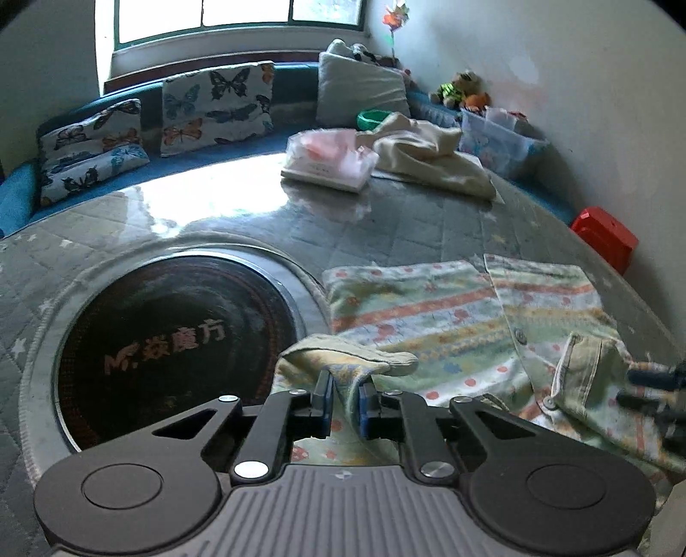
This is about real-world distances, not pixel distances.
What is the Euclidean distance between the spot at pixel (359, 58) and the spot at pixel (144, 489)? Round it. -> 88 inches.
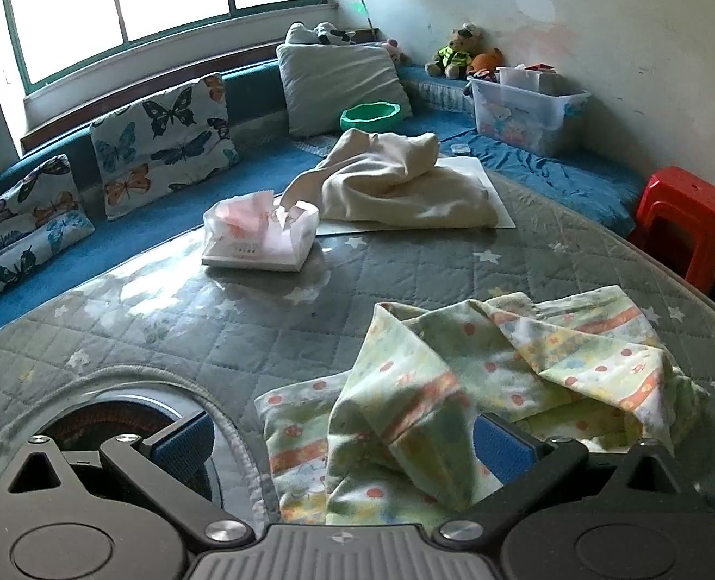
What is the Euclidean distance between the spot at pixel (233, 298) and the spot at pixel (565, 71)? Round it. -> 65 inches.
